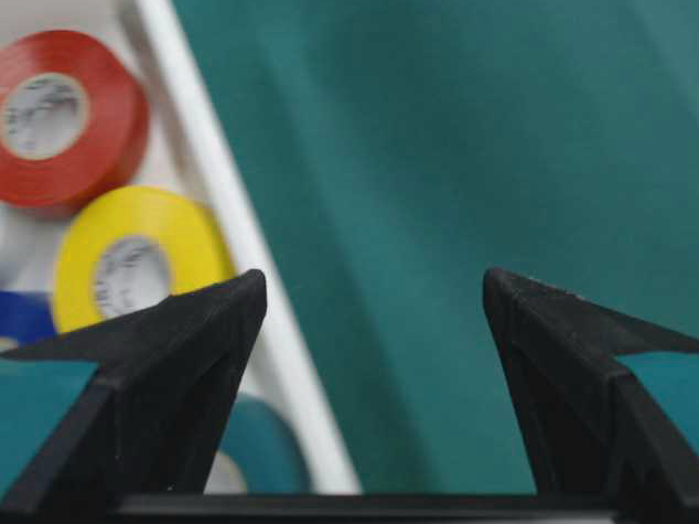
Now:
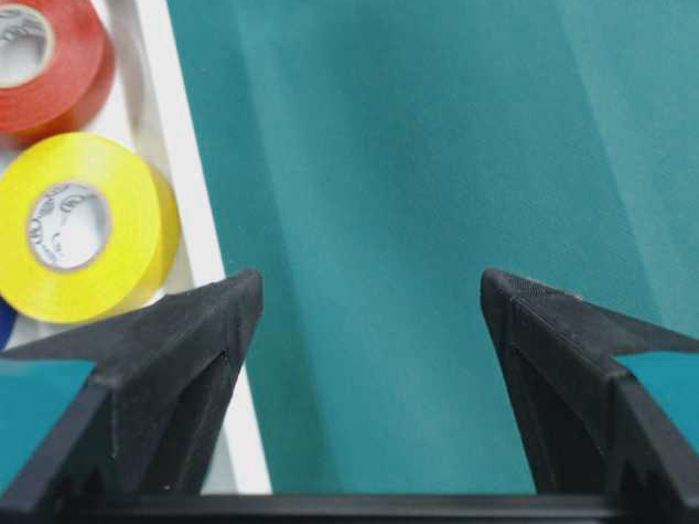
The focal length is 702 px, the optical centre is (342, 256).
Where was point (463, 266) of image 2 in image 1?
[541, 251]
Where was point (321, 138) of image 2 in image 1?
[366, 143]
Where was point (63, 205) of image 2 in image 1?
[124, 262]
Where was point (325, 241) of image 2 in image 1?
[389, 250]
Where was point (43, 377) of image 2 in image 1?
on the gripper
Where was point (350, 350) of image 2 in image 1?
[434, 361]
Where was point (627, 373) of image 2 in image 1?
on the gripper
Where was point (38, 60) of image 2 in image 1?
[75, 122]
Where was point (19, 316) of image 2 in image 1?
hidden
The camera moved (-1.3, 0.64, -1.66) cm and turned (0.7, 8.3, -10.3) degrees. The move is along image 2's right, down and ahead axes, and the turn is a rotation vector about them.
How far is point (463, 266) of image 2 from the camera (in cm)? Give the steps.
Match in image 1: (541, 251)
Lens distortion: small
Corrected for the turn = (541, 251) rotated by (-0.7, -8.3, 10.3) degrees = (432, 285)
Shift in x = 432 − 463 = -31 px
Pixels from centre = 432 − 342 = 90 px
Depth = (focal length × move right − pixels from centre × move ahead) / shift = (702 × (-1.3) − 90 × (-1.66)) / (-31) = (-912.6 − (-149.4)) / (-31) = -763.2 / (-31) = 24.6 cm
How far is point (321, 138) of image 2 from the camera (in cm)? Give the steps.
Match in image 1: (366, 143)
Lens distortion: small
Corrected for the turn = (366, 143) rotated by (-0.7, -8.3, 10.3) degrees = (284, 148)
Shift in x = 284 − 321 = -37 px
Pixels from centre = 284 − 342 = -58 px
Depth = (focal length × move right − pixels from centre × move ahead) / shift = (702 × (-1.3) − (-58) × (-1.66)) / (-37) = (-912.6 − 96.28) / (-37) = -1008.88 / (-37) = 27.3 cm
